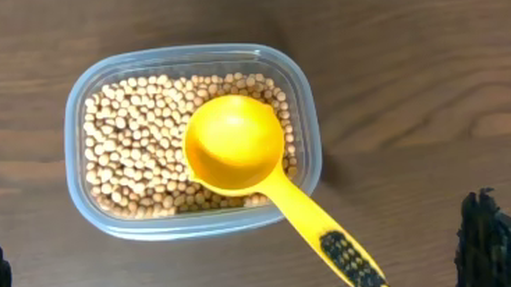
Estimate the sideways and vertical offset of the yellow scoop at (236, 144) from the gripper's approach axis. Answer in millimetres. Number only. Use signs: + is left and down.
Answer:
-11, 78
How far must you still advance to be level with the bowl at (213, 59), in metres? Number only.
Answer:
0.219
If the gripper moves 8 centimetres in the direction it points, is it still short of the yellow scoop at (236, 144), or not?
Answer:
Yes
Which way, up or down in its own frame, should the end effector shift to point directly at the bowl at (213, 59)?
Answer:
down
